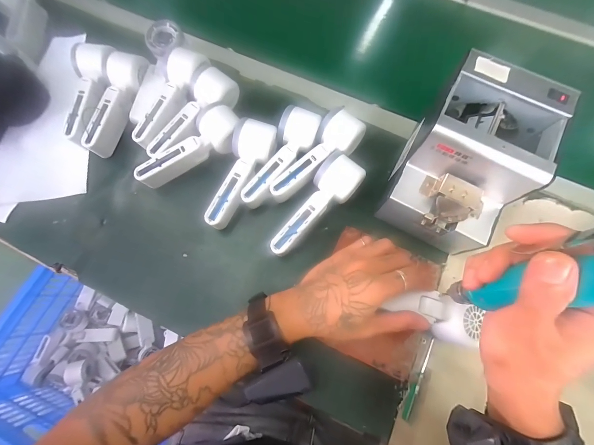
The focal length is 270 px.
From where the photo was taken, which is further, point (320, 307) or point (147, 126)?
point (147, 126)

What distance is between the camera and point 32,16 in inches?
17.87

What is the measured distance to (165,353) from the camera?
0.935ft

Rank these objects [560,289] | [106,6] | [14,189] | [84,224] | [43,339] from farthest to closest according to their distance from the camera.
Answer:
[43,339] > [106,6] > [14,189] > [84,224] > [560,289]

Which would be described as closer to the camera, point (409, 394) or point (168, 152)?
point (409, 394)

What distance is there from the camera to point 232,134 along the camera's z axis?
376 millimetres

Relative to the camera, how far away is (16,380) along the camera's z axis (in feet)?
2.329

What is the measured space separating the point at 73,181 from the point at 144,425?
1.641 feet

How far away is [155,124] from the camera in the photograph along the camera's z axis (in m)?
0.390

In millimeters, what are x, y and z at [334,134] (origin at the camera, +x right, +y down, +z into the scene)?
(53, -125, 387)

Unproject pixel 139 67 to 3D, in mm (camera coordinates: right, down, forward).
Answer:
(-238, -234, 410)

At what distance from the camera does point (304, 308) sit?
286 mm

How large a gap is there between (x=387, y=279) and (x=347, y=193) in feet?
0.454

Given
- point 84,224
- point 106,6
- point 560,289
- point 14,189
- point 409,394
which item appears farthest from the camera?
point 106,6

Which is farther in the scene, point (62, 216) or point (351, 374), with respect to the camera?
point (62, 216)

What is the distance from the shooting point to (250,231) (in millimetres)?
410

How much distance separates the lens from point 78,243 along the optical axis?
375 millimetres

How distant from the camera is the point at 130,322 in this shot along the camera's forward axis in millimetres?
787

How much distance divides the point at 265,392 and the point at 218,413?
9.95 inches

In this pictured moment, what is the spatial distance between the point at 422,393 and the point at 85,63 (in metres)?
0.651

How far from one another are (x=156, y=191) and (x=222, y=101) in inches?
6.49

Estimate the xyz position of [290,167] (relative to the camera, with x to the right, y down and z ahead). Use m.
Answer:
(-0.008, -0.076, 0.379)

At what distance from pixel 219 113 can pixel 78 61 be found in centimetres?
23.8
